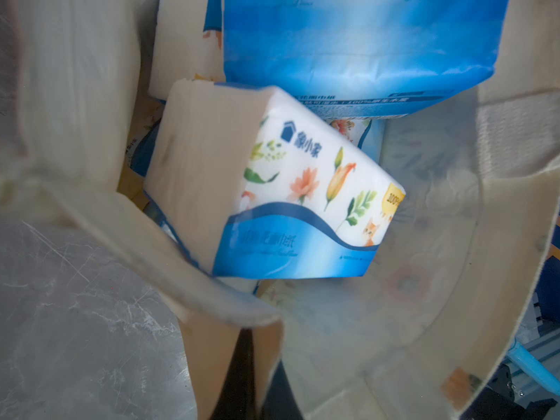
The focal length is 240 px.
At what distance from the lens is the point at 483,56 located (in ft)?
0.384

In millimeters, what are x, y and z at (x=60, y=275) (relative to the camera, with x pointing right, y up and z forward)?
(-276, -77, 271)

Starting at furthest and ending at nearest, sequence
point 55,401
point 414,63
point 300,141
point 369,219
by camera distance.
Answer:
point 55,401
point 369,219
point 414,63
point 300,141

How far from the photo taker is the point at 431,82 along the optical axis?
0.391 ft

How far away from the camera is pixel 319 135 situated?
9.8 cm

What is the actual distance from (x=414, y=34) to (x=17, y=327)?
0.449 m

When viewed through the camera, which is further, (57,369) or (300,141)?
(57,369)

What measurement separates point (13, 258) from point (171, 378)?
0.242 metres

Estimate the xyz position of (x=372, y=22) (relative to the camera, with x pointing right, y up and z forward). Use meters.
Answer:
(0.041, 0.079, 0.108)

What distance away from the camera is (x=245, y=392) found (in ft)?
0.199

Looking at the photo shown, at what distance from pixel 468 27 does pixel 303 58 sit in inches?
2.97

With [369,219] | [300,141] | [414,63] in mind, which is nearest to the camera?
[300,141]

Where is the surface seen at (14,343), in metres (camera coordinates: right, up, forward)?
(-0.315, -0.149, 0.252)

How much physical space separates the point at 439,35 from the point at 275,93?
8.5 centimetres

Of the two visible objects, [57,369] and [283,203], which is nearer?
[283,203]

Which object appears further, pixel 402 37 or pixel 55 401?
pixel 55 401

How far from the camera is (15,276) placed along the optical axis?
25.5cm

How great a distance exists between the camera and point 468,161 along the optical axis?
173 mm

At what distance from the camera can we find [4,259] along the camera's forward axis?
25.2 centimetres

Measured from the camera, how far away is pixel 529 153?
0.498 feet

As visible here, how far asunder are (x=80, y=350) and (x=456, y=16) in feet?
1.446

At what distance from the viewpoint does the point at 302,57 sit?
0.336 ft

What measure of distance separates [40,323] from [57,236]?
0.100 m
